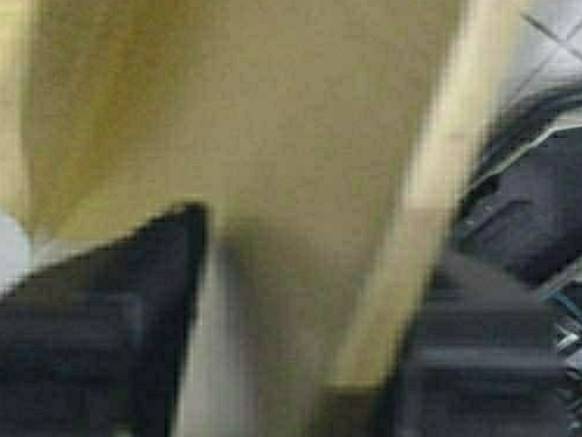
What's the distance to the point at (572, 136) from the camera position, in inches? 35.5 inches or so.
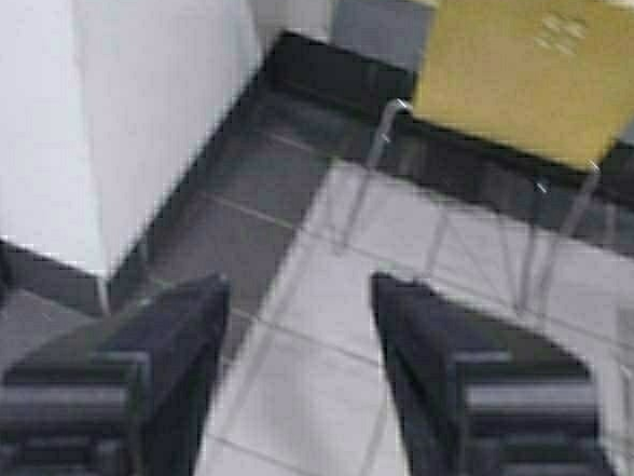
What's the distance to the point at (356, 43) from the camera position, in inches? 73.7 inches or so.
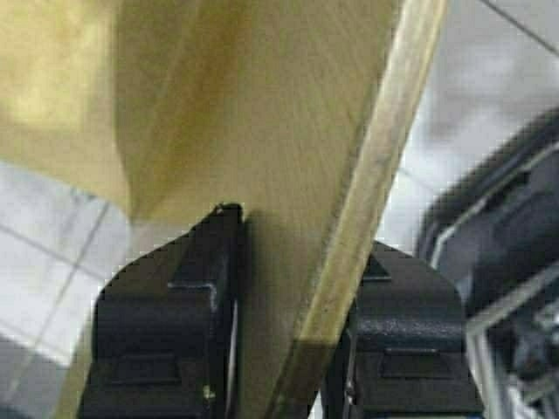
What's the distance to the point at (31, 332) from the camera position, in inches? 49.0 inches or so.
